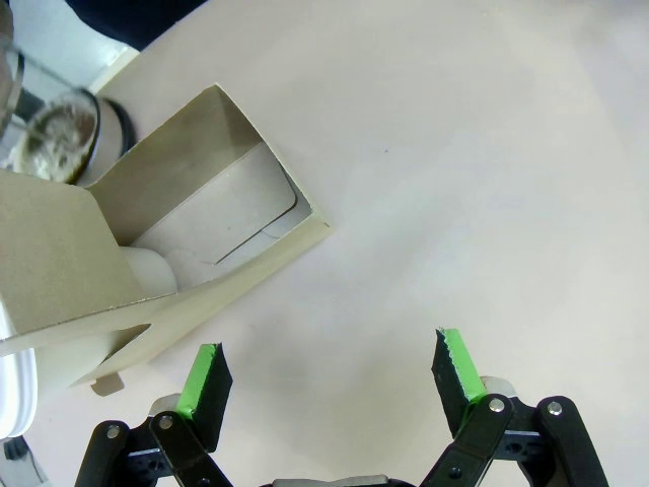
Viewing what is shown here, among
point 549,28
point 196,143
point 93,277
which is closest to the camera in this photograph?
point 93,277

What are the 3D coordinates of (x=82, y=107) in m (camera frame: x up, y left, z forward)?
(0.110, 0.188, 0.227)

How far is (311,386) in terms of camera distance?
0.784 ft

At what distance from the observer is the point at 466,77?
237 mm

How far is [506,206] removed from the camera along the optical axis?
227 mm

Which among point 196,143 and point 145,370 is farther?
point 145,370

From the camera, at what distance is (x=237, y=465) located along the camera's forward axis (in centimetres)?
24.2

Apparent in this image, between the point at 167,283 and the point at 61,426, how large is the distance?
0.218m

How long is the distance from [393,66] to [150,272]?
8.90 inches

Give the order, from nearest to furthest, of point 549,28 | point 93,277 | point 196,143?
1. point 93,277
2. point 196,143
3. point 549,28

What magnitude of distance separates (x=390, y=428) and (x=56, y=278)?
21.8 cm

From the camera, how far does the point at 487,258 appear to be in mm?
227

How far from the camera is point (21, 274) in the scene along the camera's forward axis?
0.300 ft

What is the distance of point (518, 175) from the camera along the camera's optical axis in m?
0.227

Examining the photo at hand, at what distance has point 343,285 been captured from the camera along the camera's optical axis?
0.241m

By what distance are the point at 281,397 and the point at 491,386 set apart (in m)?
0.172

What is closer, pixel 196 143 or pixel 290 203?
pixel 196 143

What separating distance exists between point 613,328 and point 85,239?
1.095 ft

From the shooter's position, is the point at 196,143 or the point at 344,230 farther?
the point at 344,230

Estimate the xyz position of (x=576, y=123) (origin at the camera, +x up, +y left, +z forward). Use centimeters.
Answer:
(9.5, -19.1, 22.1)

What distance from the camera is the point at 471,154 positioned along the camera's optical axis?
233 millimetres

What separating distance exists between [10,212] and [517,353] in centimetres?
28.8

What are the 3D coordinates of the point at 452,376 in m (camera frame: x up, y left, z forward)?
(-0.043, -0.044, 0.115)
